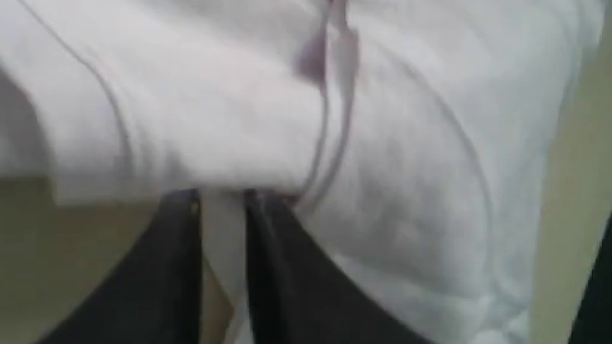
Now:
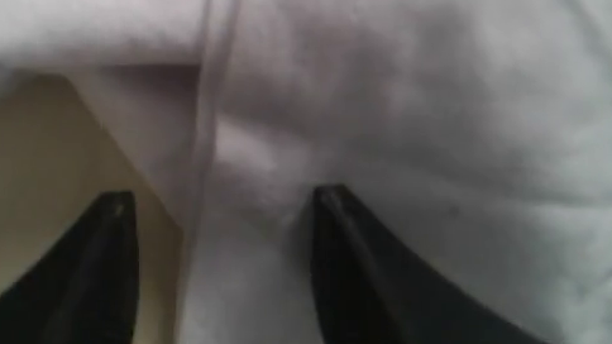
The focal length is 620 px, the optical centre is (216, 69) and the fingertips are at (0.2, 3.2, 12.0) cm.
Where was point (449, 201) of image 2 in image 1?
[413, 296]
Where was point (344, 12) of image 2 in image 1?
[390, 179]
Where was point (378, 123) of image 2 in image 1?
[388, 245]
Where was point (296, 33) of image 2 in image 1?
[362, 188]
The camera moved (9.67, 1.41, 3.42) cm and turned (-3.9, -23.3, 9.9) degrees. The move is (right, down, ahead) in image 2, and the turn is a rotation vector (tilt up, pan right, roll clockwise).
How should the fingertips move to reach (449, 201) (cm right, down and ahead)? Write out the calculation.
In image 1: (413, 296)
Lens distortion: small
Without the rotation = (413, 296) rotated by (3.9, 23.3, -9.9) degrees = (789, 232)
Disparity in x = 789 − 449 = 340 px
Pixels from centre = 789 − 216 = 573 px
Depth = (focal length × move right − pixels from centre × move ahead) / disparity = (620 × 9.67 − 573 × 3.42) / 340 = (5995.4 − 1959.66) / 340 = 4035.74 / 340 = 11.9 cm
Right of the camera = (x − centre x) × depth / focal length = (449 − 216) × 11.9 / 620 = 4.5 cm
Down from the camera = (y − centre y) × depth / focal length = (201 − 69) × 11.9 / 620 = 2.5 cm
Offset = (right, down, depth) − fingertips = (4.5, 2.5, 11.9) − (0.2, 3.2, 12.0) = (4.3, -0.7, -0.1) cm
Is that point where the fingertips would close? maybe
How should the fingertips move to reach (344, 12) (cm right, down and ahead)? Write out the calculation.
In image 1: (390, 179)
Lens distortion: small
Without the rotation = (390, 179) rotated by (3.9, 23.3, -9.9) degrees = (731, 93)
Disparity in x = 731 − 344 = 387 px
Pixels from centre = 731 − 216 = 515 px
Depth = (focal length × move right − pixels from centre × move ahead) / disparity = (620 × 9.67 − 515 × 3.42) / 387 = (5995.4 − 1761.3) / 387 = 4234.1 / 387 = 10.9 cm
Right of the camera = (x − centre x) × depth / focal length = (344 − 216) × 10.9 / 620 = 2.3 cm
Down from the camera = (y − centre y) × depth / focal length = (12 − 69) × 10.9 / 620 = -1.0 cm
Offset = (right, down, depth) − fingertips = (2.3, -1.0, 10.9) − (0.2, 3.2, 12.0) = (2.1, -4.2, -1.1) cm
Is that point where the fingertips would close? no
